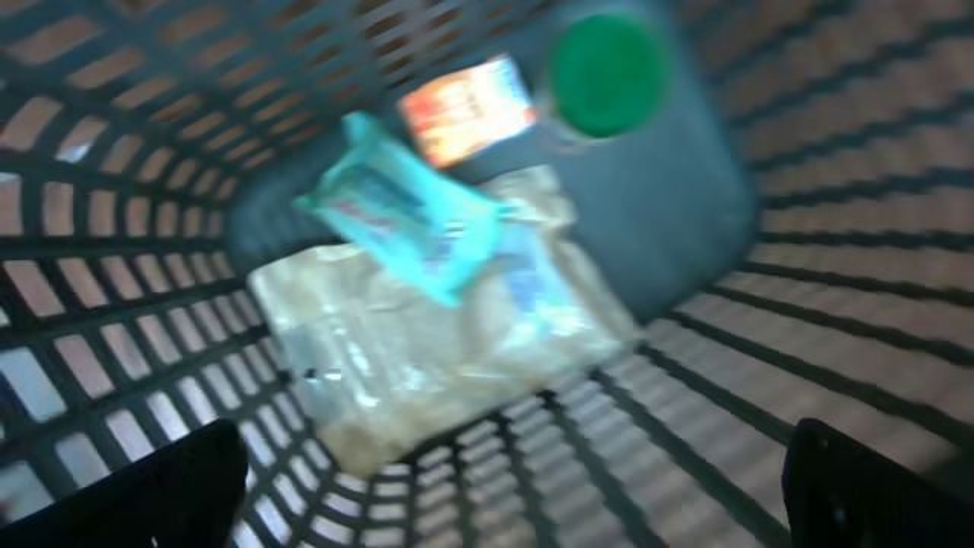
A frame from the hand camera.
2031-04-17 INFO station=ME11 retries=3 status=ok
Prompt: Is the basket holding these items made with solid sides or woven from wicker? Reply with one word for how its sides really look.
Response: Slotted

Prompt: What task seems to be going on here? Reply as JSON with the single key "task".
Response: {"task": "picking items out of a basket or placing them into it"}

Prompt: What tool-frame translation puts the tip on the green-capped container at x=611, y=69?
Response: right 72 mm; up 54 mm; forward 243 mm

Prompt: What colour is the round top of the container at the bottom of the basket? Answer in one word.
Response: Green

Prompt: Is the orange-labelled packet at x=467, y=111 further left than the gripper is? Write 1 for yes and 0 for no.
Response: 1

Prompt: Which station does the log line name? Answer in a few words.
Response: Station ME11

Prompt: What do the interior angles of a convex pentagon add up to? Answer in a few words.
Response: 540 degrees

